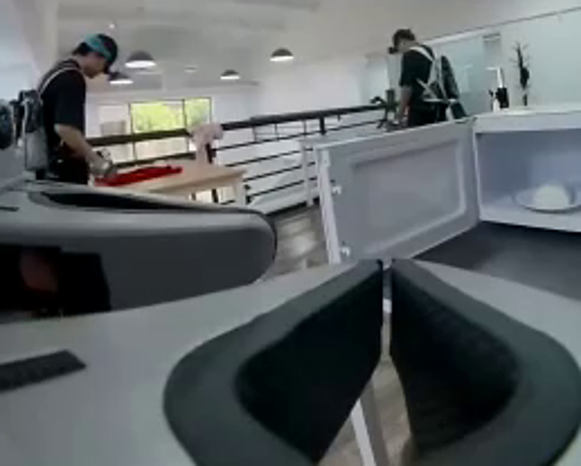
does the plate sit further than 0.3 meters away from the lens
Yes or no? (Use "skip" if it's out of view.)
Yes
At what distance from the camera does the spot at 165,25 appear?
Seen from the camera, the spot at 165,25 lies at a depth of 5.35 meters.
